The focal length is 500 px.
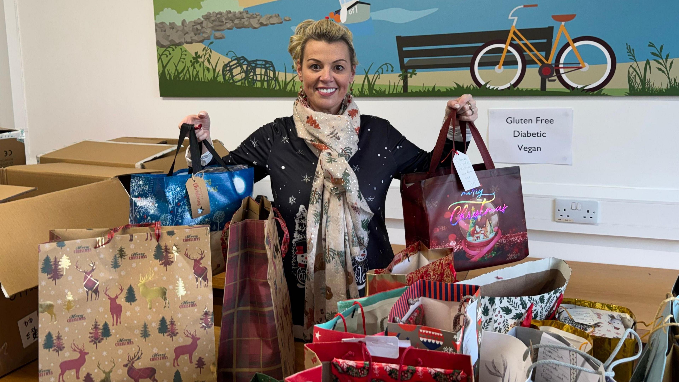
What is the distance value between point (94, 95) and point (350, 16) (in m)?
1.53

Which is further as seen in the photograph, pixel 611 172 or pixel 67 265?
pixel 611 172

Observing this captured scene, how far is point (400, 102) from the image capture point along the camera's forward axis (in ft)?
6.91

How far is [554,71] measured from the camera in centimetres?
185

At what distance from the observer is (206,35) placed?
2367 millimetres

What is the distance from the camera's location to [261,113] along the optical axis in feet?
7.69

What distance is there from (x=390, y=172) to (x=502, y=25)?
0.92 metres

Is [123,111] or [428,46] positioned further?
[123,111]

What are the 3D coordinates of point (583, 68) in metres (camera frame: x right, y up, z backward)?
(0.89, 0.45, -1.82)

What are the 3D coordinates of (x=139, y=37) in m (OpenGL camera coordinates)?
(-1.01, 0.78, -2.54)

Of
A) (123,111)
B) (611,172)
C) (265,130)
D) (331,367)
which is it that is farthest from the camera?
(123,111)

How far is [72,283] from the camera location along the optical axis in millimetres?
977

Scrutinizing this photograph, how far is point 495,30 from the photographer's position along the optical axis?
191 cm

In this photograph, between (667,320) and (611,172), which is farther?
(611,172)

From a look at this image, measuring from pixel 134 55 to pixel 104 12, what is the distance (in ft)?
0.94

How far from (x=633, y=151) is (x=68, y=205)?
6.05ft

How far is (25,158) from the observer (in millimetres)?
1793

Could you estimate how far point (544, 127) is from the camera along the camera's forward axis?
1.91 metres

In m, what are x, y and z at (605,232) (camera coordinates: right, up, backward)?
(0.99, -0.15, -1.86)

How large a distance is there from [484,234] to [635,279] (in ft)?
2.18

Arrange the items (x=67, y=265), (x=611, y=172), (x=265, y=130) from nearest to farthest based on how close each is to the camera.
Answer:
1. (x=67, y=265)
2. (x=265, y=130)
3. (x=611, y=172)

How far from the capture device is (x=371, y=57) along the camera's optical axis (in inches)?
82.6

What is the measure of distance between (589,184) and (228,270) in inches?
57.8
